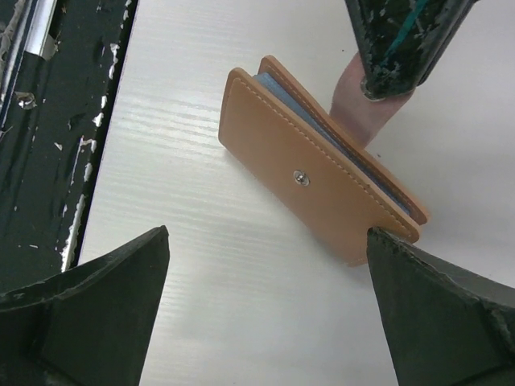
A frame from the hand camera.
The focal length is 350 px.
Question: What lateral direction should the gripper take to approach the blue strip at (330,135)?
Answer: right

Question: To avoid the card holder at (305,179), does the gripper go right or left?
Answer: left

